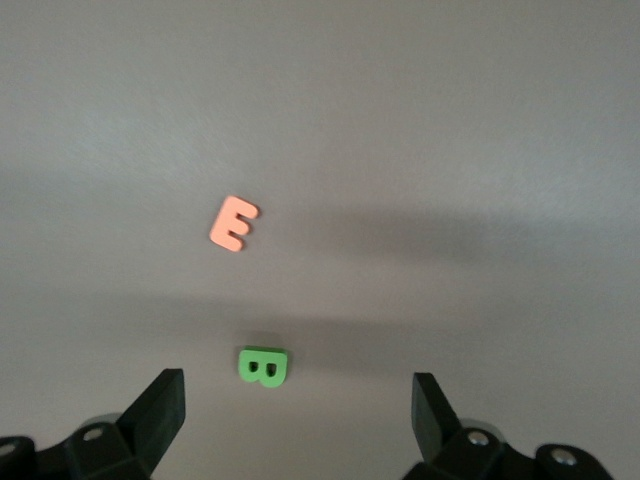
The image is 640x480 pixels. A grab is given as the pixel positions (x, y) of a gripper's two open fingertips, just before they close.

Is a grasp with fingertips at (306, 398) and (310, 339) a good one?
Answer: No

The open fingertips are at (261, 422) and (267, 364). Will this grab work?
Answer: No

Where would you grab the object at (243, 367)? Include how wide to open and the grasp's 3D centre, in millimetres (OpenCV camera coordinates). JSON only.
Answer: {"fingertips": [[260, 396], [265, 331]], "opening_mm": 47, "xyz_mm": [-41, 81, 262]}

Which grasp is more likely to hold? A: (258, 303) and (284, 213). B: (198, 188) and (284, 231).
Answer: B

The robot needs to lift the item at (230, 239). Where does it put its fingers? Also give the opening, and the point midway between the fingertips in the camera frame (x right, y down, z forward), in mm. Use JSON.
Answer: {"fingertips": [[204, 206], [265, 238]], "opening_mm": 43, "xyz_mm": [-56, -14, 248]}

